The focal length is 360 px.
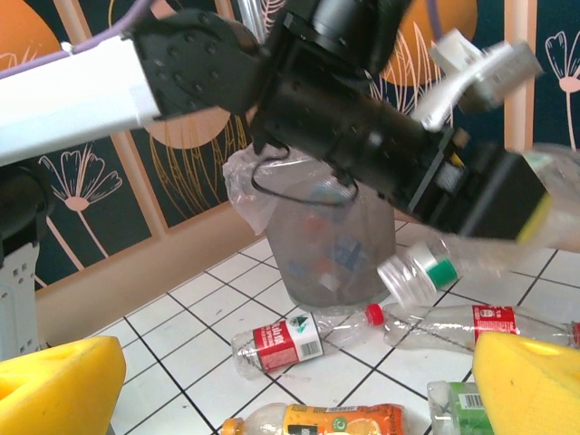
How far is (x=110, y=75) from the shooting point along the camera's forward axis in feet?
0.736

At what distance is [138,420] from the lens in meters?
0.498

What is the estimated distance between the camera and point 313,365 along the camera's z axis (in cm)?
51.5

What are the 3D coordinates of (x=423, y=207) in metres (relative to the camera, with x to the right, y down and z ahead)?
(0.083, -0.008, 0.221)

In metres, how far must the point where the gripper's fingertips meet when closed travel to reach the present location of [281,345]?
0.425

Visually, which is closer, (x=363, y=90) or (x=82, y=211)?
(x=363, y=90)

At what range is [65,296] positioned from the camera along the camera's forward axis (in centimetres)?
74.7

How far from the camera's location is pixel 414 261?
0.268 m

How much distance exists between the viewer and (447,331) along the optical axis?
0.492 meters

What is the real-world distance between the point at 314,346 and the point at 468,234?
33.9 cm

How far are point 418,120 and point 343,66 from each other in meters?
0.068

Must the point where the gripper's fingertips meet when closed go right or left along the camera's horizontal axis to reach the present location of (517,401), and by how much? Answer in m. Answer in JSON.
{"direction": "right", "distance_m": 0.047}

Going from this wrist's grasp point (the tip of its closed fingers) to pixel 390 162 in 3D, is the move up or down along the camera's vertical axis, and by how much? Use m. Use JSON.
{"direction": "up", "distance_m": 0.073}

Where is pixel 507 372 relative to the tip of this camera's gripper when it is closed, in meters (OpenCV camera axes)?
(0.047, -0.001, -0.014)

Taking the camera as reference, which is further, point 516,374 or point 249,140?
point 249,140

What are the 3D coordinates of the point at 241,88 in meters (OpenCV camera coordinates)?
(-0.029, -0.079, 0.211)

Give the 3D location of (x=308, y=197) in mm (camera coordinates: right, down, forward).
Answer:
(26, -33, 496)

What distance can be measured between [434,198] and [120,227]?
0.746m

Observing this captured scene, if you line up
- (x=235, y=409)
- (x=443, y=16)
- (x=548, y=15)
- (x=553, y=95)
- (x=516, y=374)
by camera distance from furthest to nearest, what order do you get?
(x=443, y=16)
(x=553, y=95)
(x=548, y=15)
(x=235, y=409)
(x=516, y=374)

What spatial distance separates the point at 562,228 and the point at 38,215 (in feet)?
1.410

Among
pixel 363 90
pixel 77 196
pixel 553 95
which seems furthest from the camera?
pixel 77 196

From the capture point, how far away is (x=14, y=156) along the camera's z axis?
263 millimetres

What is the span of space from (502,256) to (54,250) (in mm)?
791

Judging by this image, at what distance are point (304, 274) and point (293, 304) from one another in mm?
108

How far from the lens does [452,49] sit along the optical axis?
25.6 centimetres

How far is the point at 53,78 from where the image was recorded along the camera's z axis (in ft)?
0.770

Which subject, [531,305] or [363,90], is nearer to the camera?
[363,90]
